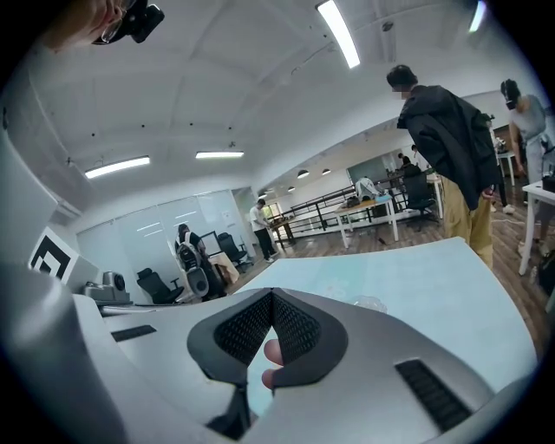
Q: How far off is the spot at pixel (288, 218) from the spot at pixel (256, 142)? In feet, please. Answer in a sentence.
A: The distance is about 7.9 ft.
Q: dist the spot at pixel (315, 125) to the spot at pixel (260, 250)? In feet, please. Answer in a sentence.
A: They're about 12.2 ft apart.
Q: I want to know how far the spot at pixel (256, 142) is from the camera. In feet, please. Tell me briefly.
A: Maybe 11.3 ft.
Q: Compute the depth of the spot at pixel (339, 220) in camera coordinates. In feet, please. Answer in a sentence.
A: Its depth is about 6.9 ft.
Q: depth from camera for the spot at pixel (260, 250)
In feet, please. Tell me briefly.
A: Looks like 13.4 ft.
Q: Okay, the spot at pixel (249, 153) versus the spot at pixel (315, 125): which one's closer to the camera? Tell me briefly.
A: Should be the spot at pixel (315, 125).
